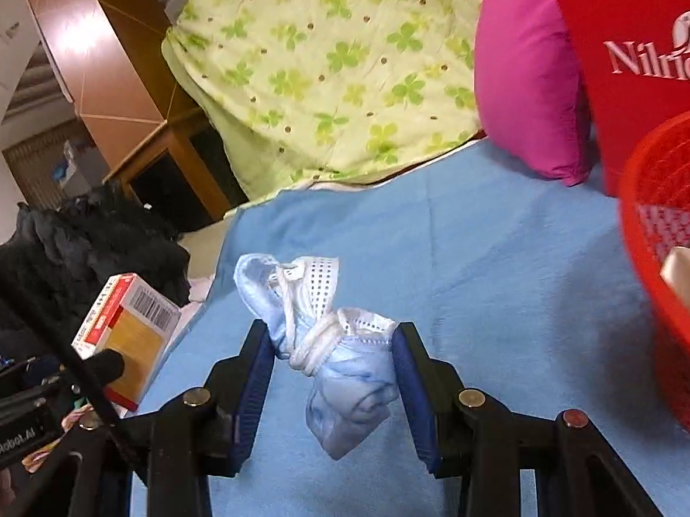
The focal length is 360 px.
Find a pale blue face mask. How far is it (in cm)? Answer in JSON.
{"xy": [344, 347], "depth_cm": 12.0}
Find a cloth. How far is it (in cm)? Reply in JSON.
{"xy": [510, 271], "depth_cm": 35.0}
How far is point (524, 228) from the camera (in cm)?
39.1
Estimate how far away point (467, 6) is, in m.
0.705
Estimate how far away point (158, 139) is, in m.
1.102
